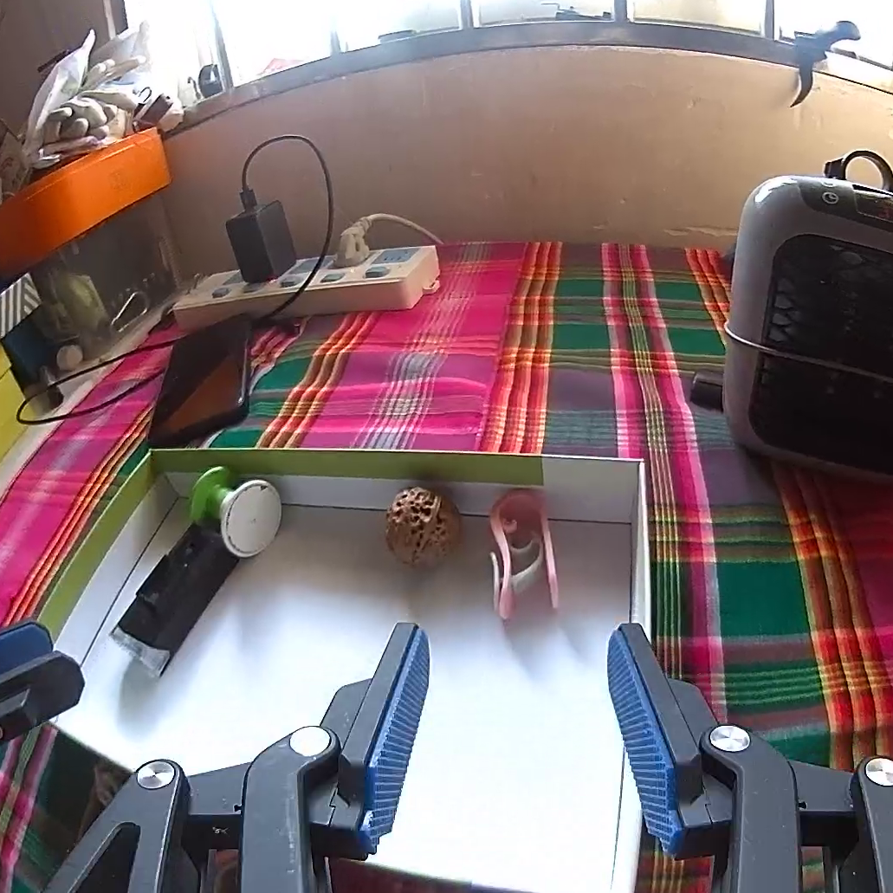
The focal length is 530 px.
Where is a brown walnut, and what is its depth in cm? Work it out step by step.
Position in the image: (423, 526)
Edge pixels: (397, 558), (444, 496)
Size in the image = sqrt((444 - 397)^2 + (558 - 496)^2) = 78 px
True size: about 2.9 cm
Depth = focal length * true size / size in the image = 530 * 2.9 / 78 = 19.7 cm
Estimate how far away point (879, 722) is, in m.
0.144
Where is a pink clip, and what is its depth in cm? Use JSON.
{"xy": [522, 560], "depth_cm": 19.3}
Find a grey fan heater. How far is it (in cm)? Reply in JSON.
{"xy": [856, 322], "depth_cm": 16.8}
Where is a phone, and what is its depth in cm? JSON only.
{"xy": [206, 383], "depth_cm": 31.9}
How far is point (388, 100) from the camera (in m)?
0.398
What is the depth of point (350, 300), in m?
0.378
